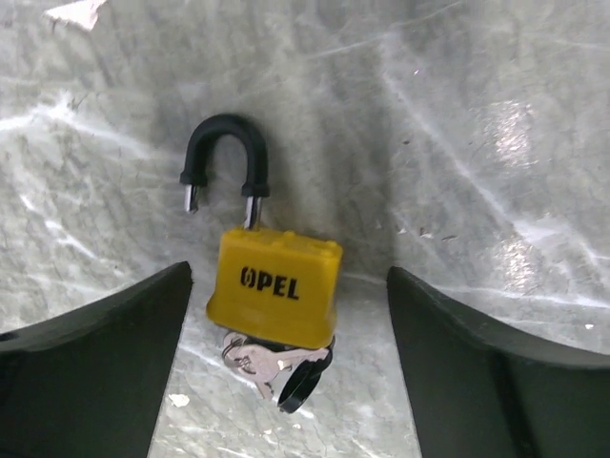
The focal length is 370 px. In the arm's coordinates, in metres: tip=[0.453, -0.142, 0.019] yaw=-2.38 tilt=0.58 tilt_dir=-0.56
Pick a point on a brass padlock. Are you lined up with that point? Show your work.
Brass padlock: pixel (276, 276)
Spot straight below the gripper: (288, 275)
Gap right in the picture ≈ -0.001 m
Gap up in the picture ≈ 0.006 m
Picture right, in the arm's axes = (cos(yaw), sin(yaw)) = (cos(-2.38), sin(-2.38)) = (-0.724, -0.690)
Picture up, in the arm's axes = (-sin(yaw), cos(yaw)) = (0.690, -0.724)
Move = gap right · picture right + gap up · picture up = -0.001 · (-0.724, -0.690) + 0.006 · (0.690, -0.724) = (0.005, -0.004) m
New position = tip + move = (0.453, -0.142) + (0.005, -0.004) = (0.458, -0.146) m
Length of the move = √(0.005² + (-0.004)²) = 0.006 m
Lined up (within 0.02 m)? 0.006 < 0.02, so yes
